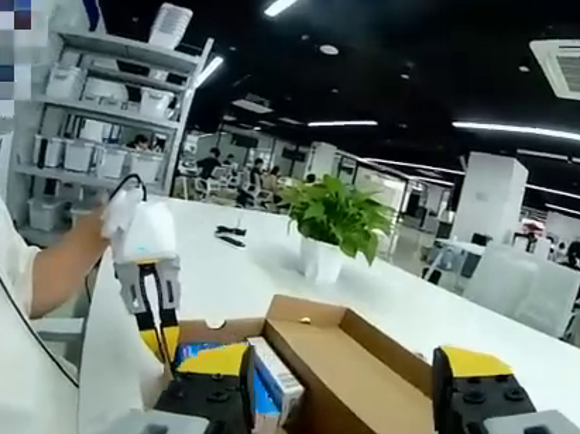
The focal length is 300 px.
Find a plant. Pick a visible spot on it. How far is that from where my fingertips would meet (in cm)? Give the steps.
Where the fingertips would meet: at (359, 336), depth ≈ 12.8 cm
Plant: at (333, 213), depth ≈ 88.1 cm
Ahead = object depth - fingertip depth = 88.1 - 12.8 = 75.3 cm
Right of the fingertips ≈ -1.4 cm
Down from the fingertips ≈ -6.0 cm
Distance = √(ahead² + right² + down²) = √(75.3² + (-1.4)² + (-6.0)²) = 75.6 cm
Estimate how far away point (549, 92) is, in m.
2.358
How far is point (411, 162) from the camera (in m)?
5.129
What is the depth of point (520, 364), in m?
0.572
